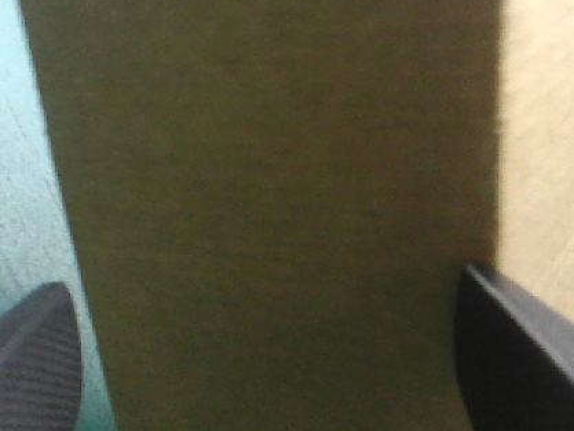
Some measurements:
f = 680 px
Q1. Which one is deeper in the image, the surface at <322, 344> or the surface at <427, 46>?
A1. surface at <322, 344>

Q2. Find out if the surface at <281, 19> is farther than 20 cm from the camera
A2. no

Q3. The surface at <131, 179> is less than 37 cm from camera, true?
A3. yes

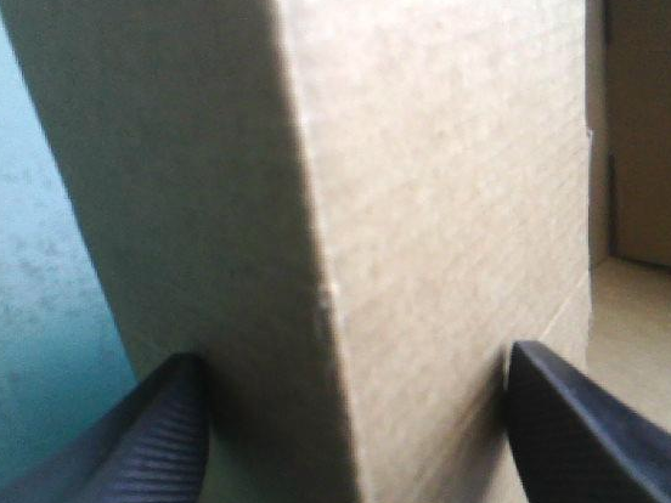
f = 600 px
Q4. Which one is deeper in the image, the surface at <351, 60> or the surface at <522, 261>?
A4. surface at <522, 261>

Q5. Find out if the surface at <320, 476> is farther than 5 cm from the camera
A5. yes

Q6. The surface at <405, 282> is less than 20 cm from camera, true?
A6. yes

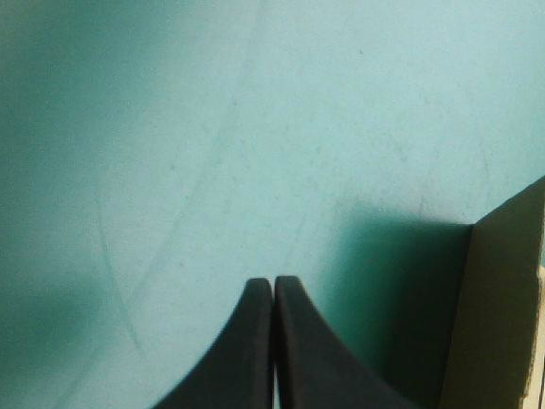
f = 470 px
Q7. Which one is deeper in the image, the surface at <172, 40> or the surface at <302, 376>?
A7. surface at <172, 40>

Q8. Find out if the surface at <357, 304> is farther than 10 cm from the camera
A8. yes

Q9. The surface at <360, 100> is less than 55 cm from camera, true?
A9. yes

